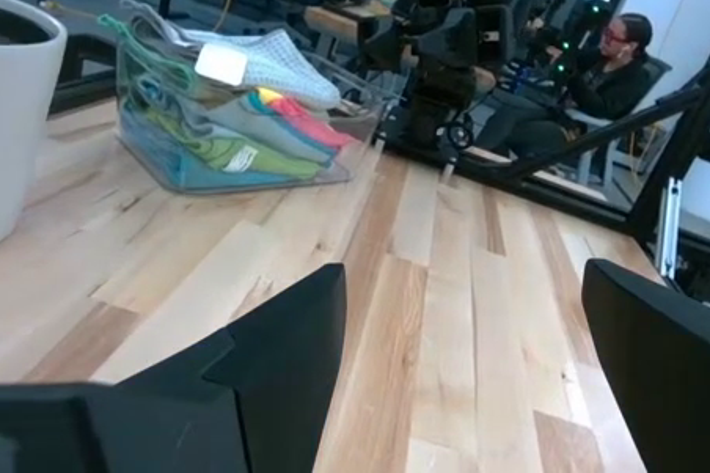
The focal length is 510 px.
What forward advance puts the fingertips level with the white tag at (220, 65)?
0.324 m

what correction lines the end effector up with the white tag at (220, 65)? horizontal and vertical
0.169 m to the left / 0.015 m up

